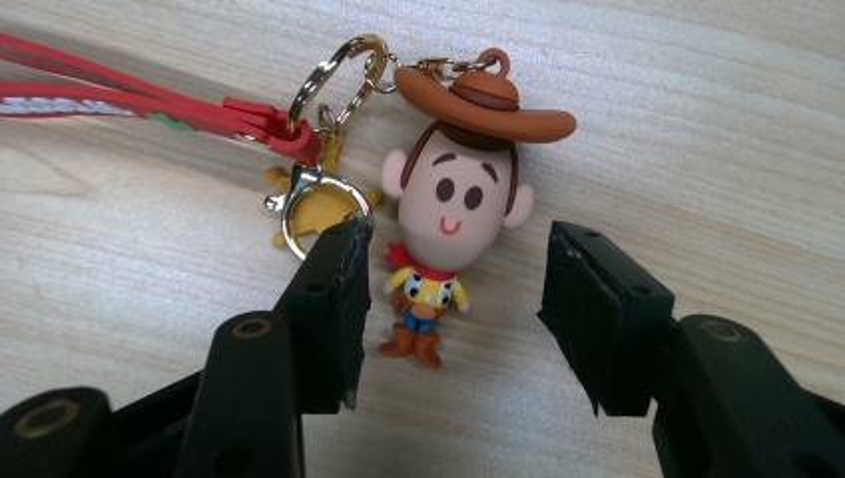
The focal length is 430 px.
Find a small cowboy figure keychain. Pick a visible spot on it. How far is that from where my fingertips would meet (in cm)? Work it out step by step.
Where the fingertips would meet: at (455, 264), depth ≈ 11.2 cm
Small cowboy figure keychain: at (453, 182), depth ≈ 8.1 cm
Ahead = object depth − fingertip depth = 8.1 − 11.2 = -3.1 cm
Right of the fingertips ≈ -0.3 cm
Down from the fingertips ≈ -1.7 cm
Total distance = √(ahead² + right² + down²) = √((-3.1)² + (-0.3)² + (-1.7)²) = 3.5 cm
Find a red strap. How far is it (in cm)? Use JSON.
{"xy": [118, 94], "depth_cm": 8.9}
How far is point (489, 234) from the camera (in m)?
0.09
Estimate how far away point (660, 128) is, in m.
0.12
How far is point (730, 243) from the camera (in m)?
0.12
